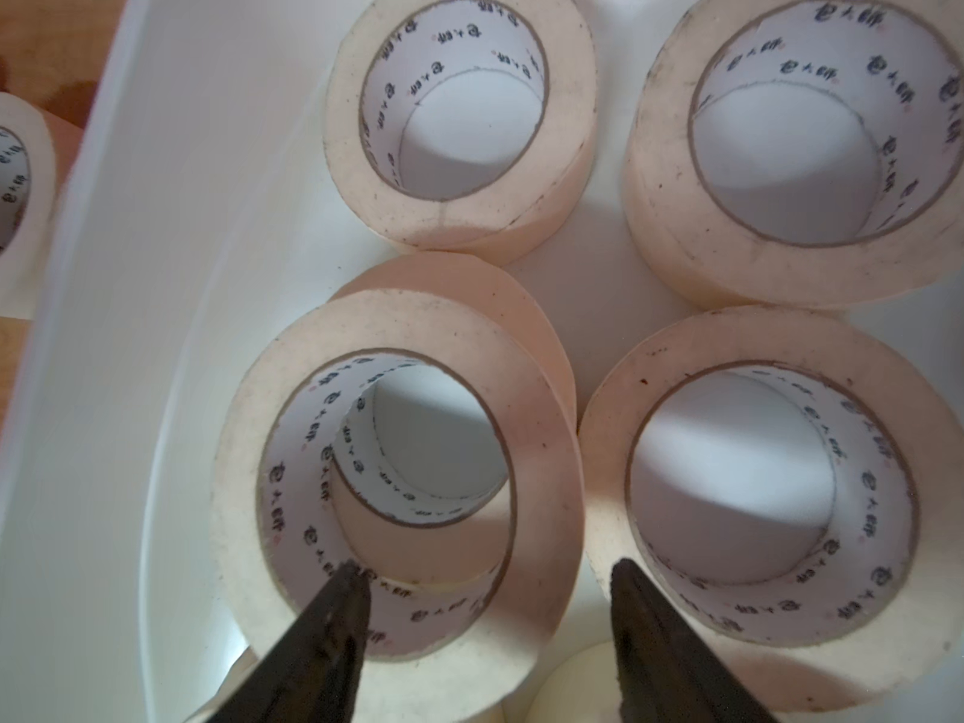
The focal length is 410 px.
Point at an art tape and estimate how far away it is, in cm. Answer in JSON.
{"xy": [411, 43], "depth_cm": 18.4}
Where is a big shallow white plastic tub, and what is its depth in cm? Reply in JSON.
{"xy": [211, 237], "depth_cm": 18.3}
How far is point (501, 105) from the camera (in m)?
0.199
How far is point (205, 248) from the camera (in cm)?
18.1
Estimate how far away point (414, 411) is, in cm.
19.3
